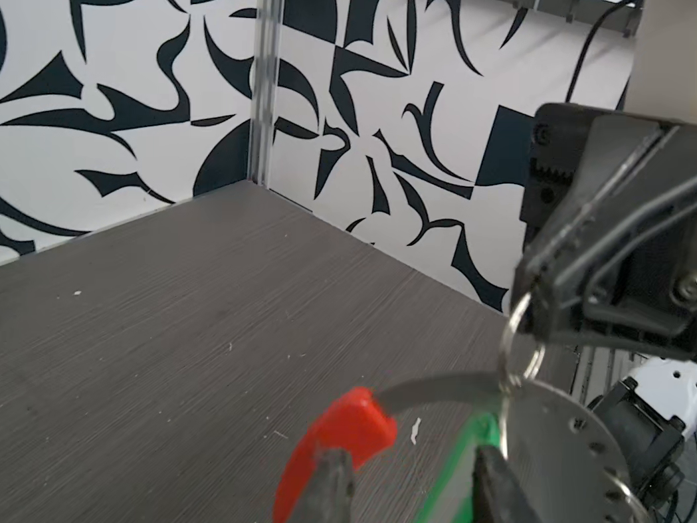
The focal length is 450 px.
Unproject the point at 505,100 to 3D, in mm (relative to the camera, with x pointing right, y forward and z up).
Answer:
(250, 660, 240)

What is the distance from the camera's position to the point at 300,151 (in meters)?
0.938

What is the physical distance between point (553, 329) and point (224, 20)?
0.860 m

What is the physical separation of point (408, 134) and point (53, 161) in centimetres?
53.7

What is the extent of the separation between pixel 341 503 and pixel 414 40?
0.746m

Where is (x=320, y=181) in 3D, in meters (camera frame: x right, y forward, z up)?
(-0.051, 0.938, 0.161)

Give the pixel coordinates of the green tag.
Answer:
[437,522]

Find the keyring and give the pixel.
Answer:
(483, 432)

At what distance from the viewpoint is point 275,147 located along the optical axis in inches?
38.38

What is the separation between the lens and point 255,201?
90.7 centimetres

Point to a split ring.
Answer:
[513,349]

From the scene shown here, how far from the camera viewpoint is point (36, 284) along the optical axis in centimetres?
63.9

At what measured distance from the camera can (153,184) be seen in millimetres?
829

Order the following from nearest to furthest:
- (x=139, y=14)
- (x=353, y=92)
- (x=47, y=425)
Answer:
1. (x=47, y=425)
2. (x=139, y=14)
3. (x=353, y=92)

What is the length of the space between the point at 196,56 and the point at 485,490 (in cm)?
84.6

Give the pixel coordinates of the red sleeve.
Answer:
[332,438]

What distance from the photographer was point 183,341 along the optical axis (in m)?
0.589

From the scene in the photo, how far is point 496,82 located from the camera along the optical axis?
65.9 cm

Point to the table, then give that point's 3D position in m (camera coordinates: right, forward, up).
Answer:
[30,391], at (-0.315, 0.513, -0.118)

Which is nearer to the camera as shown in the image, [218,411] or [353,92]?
[218,411]

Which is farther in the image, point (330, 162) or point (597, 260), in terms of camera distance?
point (330, 162)

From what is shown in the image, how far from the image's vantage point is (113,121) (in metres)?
0.726
